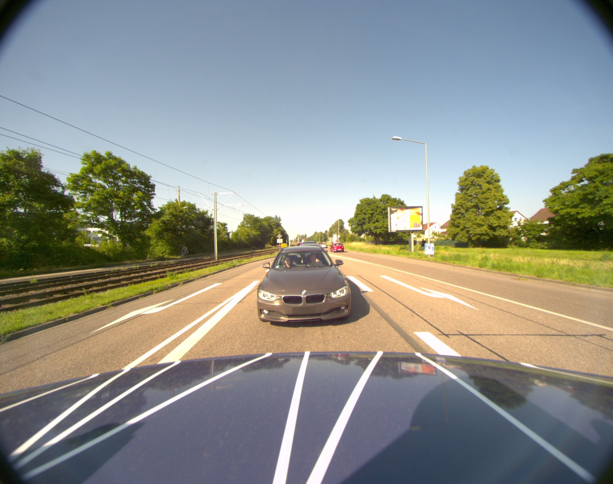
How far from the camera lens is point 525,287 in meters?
7.75

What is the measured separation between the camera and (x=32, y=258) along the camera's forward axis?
1622 cm

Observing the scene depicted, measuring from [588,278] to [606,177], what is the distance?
2476cm

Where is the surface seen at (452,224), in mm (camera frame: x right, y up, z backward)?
(28129, 3954, -41918)

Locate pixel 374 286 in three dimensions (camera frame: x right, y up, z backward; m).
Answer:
(2.43, -1.55, -7.89)

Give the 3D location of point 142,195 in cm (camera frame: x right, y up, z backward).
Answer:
(-1751, 522, -2275)

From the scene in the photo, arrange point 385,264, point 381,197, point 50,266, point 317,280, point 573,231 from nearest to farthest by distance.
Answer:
point 317,280 → point 385,264 → point 50,266 → point 573,231 → point 381,197

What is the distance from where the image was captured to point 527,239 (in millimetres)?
36874

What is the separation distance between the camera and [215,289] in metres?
8.46

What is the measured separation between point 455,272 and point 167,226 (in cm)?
3367

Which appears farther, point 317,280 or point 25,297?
point 25,297

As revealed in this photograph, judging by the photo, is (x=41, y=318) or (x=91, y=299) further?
(x=91, y=299)

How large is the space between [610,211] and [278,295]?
33697 mm

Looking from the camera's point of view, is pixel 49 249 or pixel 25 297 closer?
pixel 25 297

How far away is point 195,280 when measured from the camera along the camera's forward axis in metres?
10.5

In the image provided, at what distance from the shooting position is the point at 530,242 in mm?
36343

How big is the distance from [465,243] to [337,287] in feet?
181

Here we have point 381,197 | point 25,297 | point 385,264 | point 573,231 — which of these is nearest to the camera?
point 25,297

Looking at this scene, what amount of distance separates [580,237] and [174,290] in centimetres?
5050

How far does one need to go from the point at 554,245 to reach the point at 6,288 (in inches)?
2198

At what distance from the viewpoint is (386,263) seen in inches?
637

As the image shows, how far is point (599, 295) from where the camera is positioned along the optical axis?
21.6 ft

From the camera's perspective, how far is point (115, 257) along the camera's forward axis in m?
22.5
